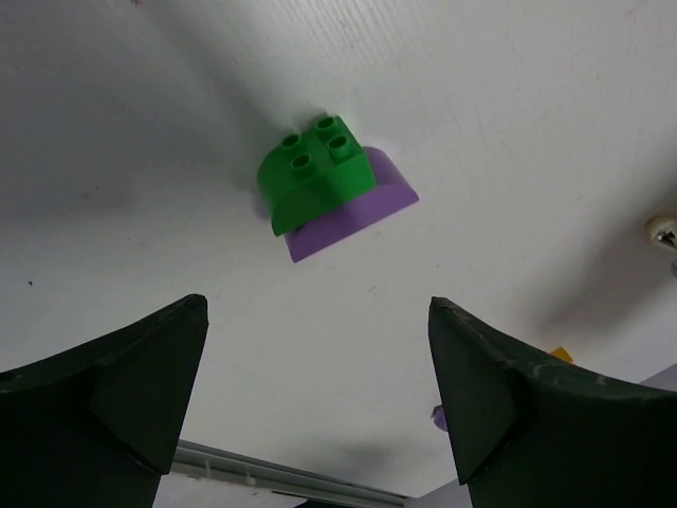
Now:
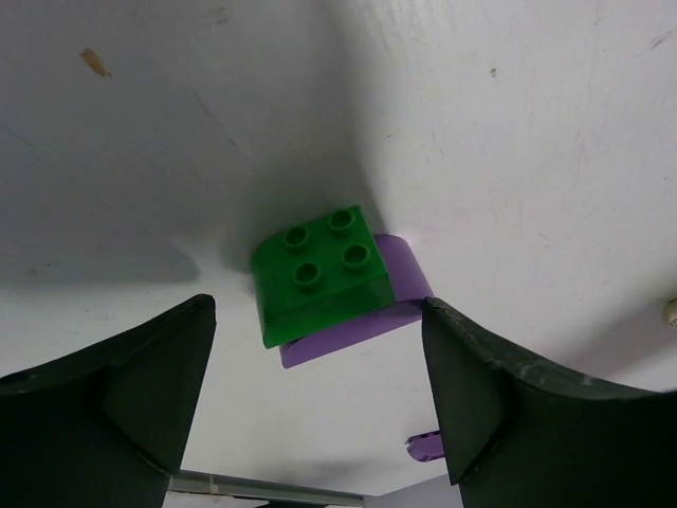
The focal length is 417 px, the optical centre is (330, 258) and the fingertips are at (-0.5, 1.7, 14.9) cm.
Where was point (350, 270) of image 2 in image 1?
[335, 156]
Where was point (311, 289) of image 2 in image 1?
[304, 174]
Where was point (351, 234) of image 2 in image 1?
[334, 133]
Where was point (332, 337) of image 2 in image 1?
[330, 227]
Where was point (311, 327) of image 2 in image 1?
[311, 211]
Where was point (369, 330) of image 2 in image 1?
[361, 220]
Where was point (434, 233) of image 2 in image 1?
[408, 144]
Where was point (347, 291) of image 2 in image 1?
[334, 173]
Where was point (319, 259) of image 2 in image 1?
[310, 151]
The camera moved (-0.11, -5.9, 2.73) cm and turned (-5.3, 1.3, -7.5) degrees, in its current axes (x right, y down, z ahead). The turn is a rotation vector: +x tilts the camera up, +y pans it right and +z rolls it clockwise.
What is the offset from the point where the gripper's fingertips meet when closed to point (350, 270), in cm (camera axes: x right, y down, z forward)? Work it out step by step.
In image 1: (335, 156)
Lens distortion: small
With the camera's turn undone = (335, 156) rotated by (5.3, -1.3, 7.5) degrees = (342, 115)
Parallax in y = 115 - 270 = -155 px
Pixels from centre = 115 - 258 = -143 px
Depth = (focal length * move down - pixels from centre * move ahead) / parallax = (417 * (-5.9) - (-143) * 2.73) / (-155) = (-2460.3 - (-390.39)) / (-155) = -2069.91 / (-155) = 13.4 cm
Right of the camera = (x - centre x) * depth / focal length = (350 - 330) * 13.4 / 417 = 0.6 cm
Down from the camera = (y - centre y) * depth / focal length = (270 - 258) * 13.4 / 417 = 0.4 cm
From the fingertips = (right, down, depth) - fingertips = (0.6, 0.4, 13.4) - (-0.5, 1.7, 14.9) = (1.1, -1.3, -1.5) cm
Between the fingers? no
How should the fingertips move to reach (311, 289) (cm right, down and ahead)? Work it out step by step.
In image 1: (304, 174)
Lens distortion: small
With the camera's turn undone = (304, 174) rotated by (5.3, -1.3, 7.5) degrees = (308, 130)
Parallax in y = 130 - 289 = -159 px
Pixels from centre = 130 - 258 = -128 px
Depth = (focal length * move down - pixels from centre * move ahead) / parallax = (417 * (-5.9) - (-128) * 2.73) / (-159) = (-2460.3 - (-349.44)) / (-159) = -2110.86 / (-159) = 13.3 cm
Right of the camera = (x - centre x) * depth / focal length = (311 - 330) * 13.3 / 417 = -0.6 cm
Down from the camera = (y - centre y) * depth / focal length = (289 - 258) * 13.3 / 417 = 1.0 cm
From the fingertips = (right, down, depth) - fingertips = (-0.6, 1.0, 13.3) - (-0.5, 1.7, 14.9) = (-0.1, -0.7, -1.6) cm
Between the fingers? maybe
